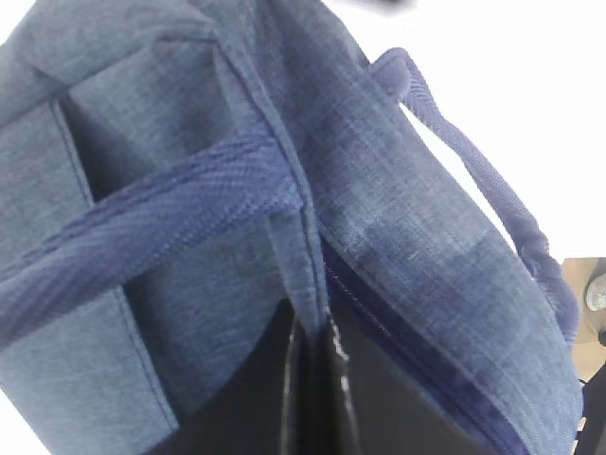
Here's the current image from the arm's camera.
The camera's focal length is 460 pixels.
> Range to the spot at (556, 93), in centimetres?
About 50 cm
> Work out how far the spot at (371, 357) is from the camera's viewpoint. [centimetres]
About 9 cm
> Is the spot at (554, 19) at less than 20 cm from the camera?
No
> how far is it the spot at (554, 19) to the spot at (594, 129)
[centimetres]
About 13 cm
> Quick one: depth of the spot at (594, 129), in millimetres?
About 526 mm
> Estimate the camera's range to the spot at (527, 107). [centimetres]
About 47 cm
